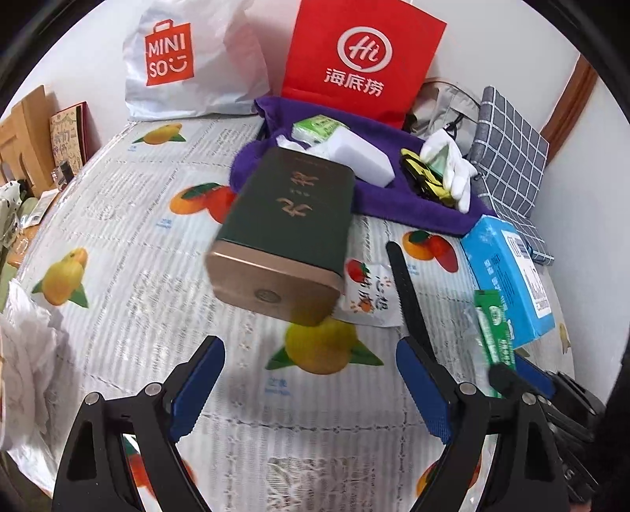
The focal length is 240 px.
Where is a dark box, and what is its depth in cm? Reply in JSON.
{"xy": [283, 232], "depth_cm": 13.6}
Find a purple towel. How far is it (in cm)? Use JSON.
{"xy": [393, 201], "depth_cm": 23.3}
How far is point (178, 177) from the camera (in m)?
0.226
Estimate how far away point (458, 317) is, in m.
0.217
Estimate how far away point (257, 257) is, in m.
0.125
